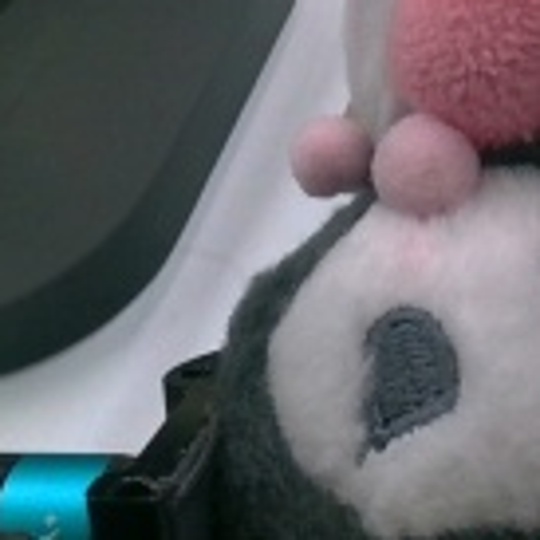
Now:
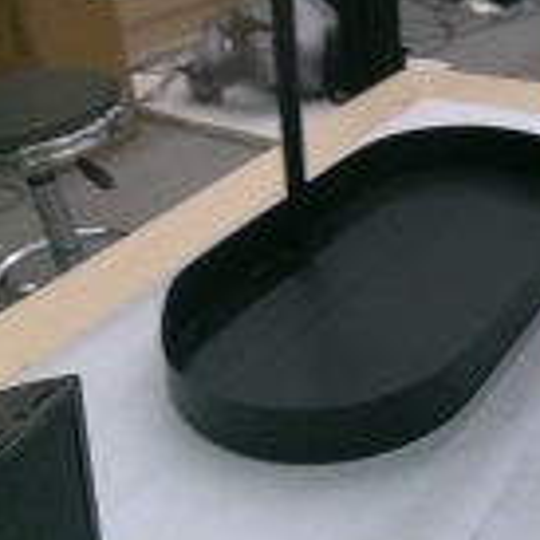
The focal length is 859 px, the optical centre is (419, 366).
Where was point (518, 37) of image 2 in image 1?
out of view
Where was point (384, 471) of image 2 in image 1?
[81, 368]
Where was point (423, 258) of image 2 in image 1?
[89, 56]
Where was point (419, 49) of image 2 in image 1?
out of view
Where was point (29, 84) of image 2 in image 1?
out of view
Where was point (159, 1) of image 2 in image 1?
out of view
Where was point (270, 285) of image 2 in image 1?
out of view
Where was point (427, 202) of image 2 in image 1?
out of view
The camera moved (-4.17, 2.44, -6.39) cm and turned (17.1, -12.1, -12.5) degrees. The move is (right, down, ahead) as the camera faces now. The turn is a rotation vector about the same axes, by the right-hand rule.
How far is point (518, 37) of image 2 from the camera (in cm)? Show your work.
In image 1: out of view, so can't triangulate
Depth ≈ 290.6 cm
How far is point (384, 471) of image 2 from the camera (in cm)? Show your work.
In image 1: (81, 368)
Lens distortion: small
Without the rotation = (81, 368) rotated by (-17.1, 12.1, 12.5) degrees = (249, 570)
Shift in x = 249 - 384 = -135 px
Pixels from centre = 249 - 419 = -170 px
Depth = (focal length * move right - pixels from centre * move ahead) / shift = (859 * (-4.17) - (-170) * (-6.39)) / (-135) = (-3582.03 - 1086.3) / (-135) = -4668.33 / (-135) = 34.6 cm
